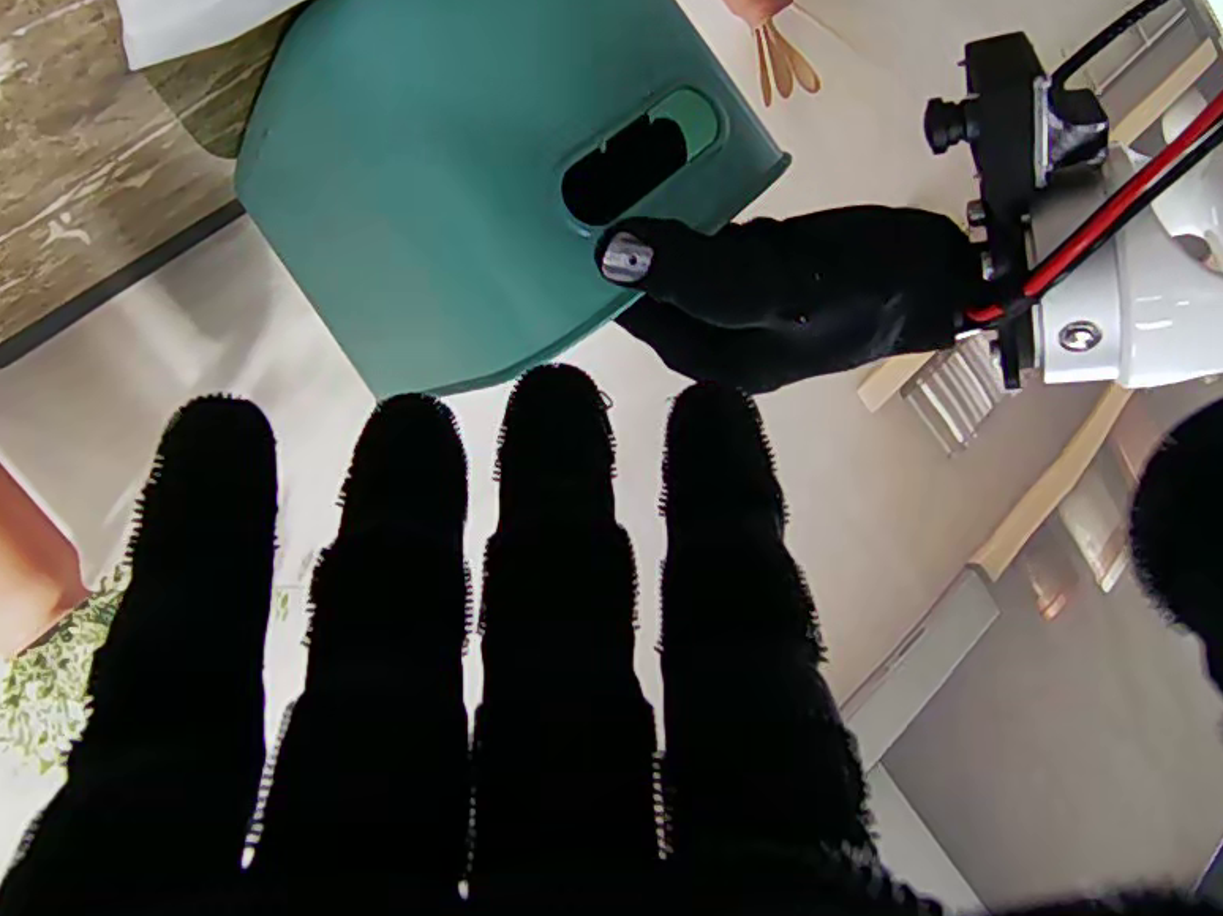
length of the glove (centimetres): 12.2
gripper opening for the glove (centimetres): 5.7
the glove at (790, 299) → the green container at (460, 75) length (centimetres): 13.4
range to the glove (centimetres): 27.4
